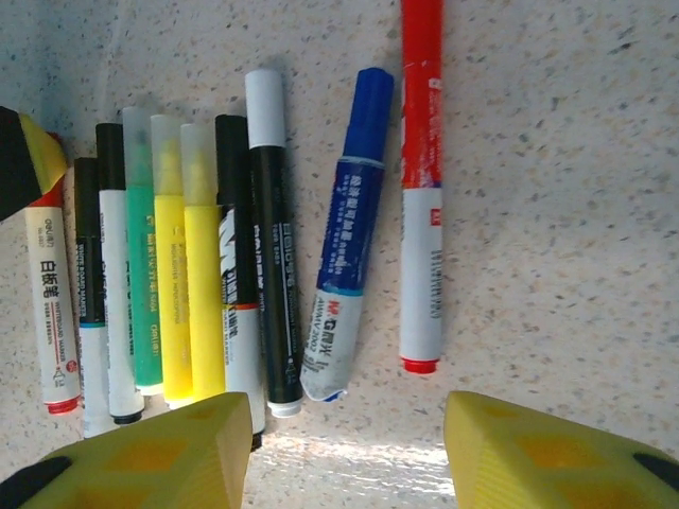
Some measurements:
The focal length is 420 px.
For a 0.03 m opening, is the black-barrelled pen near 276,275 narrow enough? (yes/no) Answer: Yes
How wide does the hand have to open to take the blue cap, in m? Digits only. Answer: 0.013
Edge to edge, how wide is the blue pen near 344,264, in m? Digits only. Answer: 0.017
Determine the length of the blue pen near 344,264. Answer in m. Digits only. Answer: 0.128
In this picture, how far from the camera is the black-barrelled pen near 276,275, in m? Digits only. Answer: 0.170
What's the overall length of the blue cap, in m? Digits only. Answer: 0.033
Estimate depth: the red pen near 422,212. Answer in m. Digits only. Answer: 0.151
